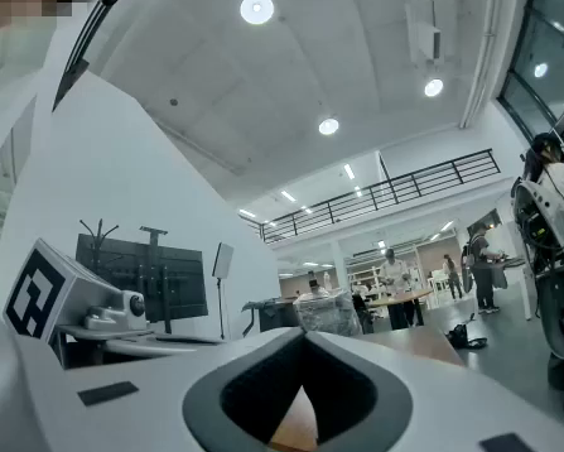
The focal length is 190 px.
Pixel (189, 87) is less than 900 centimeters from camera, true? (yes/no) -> Yes
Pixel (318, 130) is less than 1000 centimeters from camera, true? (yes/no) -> Yes
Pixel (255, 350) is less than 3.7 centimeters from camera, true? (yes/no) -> No
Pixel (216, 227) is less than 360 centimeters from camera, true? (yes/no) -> Yes
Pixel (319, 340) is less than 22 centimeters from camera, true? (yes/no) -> Yes
